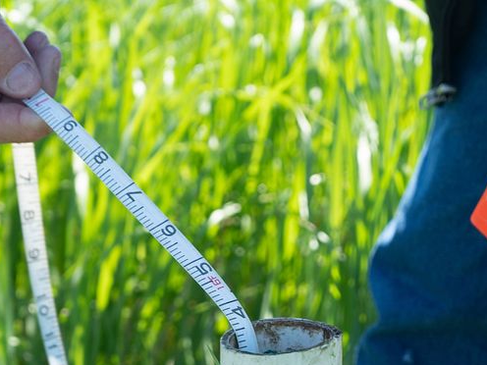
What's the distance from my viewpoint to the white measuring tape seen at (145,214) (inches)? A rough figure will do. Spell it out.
Thirty-nine inches.
